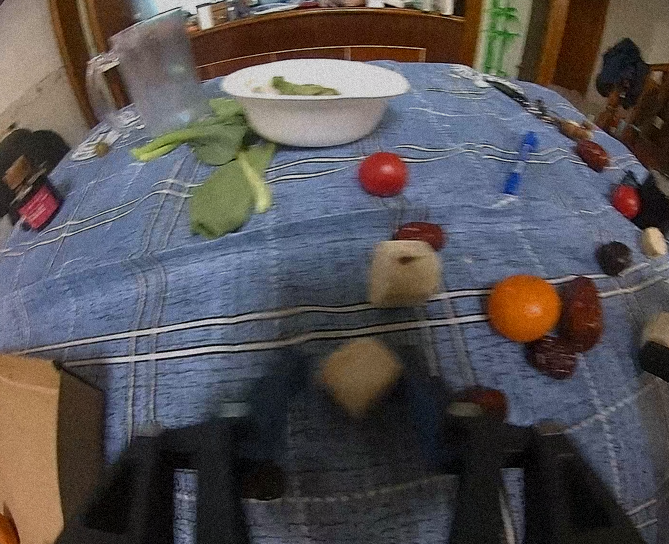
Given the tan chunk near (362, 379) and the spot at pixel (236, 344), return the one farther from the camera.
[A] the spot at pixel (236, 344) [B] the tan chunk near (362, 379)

[A] the spot at pixel (236, 344)

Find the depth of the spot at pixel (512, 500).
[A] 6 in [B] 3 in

[B] 3 in

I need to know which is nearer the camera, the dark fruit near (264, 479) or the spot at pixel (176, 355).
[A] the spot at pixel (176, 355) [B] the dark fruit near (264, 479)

[B] the dark fruit near (264, 479)

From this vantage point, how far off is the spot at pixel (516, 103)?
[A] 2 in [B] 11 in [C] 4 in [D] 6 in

[B] 11 in

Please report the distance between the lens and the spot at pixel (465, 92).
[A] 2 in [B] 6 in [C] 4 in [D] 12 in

[D] 12 in

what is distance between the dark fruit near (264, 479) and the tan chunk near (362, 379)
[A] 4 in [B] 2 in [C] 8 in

[B] 2 in

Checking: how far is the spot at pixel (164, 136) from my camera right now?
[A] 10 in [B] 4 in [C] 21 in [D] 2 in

[A] 10 in

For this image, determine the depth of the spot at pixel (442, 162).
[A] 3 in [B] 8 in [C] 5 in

[B] 8 in

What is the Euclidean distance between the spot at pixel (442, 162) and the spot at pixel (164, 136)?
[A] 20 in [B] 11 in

[B] 11 in

